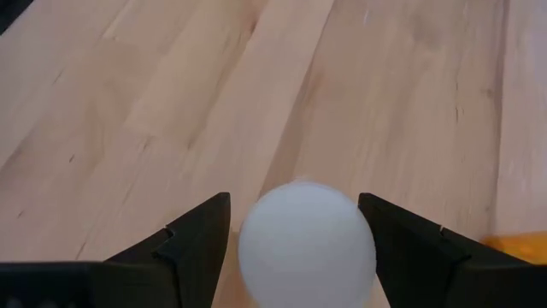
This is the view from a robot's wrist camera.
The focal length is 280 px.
Estimate the depth separation of the point at x=469, y=29 relative to the point at x=54, y=230. Answer: 7.6 cm
Judging from the image, how far is the point at x=330, y=100 from the white cap at pixel x=305, y=241? Answer: 11.9 cm
How far back is the point at x=66, y=82 relative to the white cap at pixel x=305, y=241, as seen by the camera? Answer: 8.3 cm
The point at x=248, y=102 — depth? Answer: 18.0 cm
